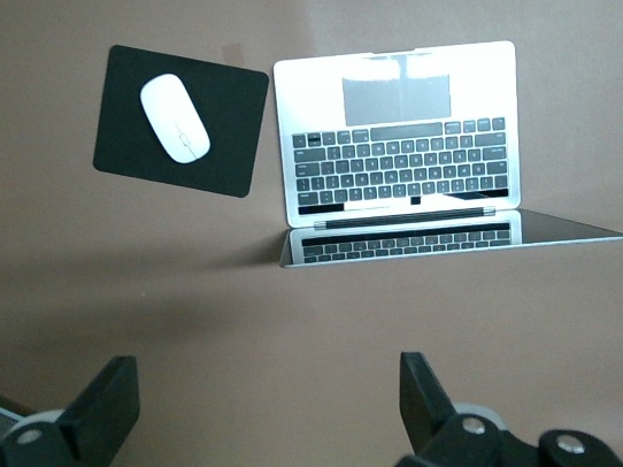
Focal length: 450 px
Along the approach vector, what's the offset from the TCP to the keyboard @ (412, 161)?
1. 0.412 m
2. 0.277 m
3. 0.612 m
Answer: 1
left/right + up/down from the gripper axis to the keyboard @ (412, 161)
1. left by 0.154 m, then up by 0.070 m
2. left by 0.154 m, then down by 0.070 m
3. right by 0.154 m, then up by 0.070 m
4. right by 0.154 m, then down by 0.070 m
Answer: 3
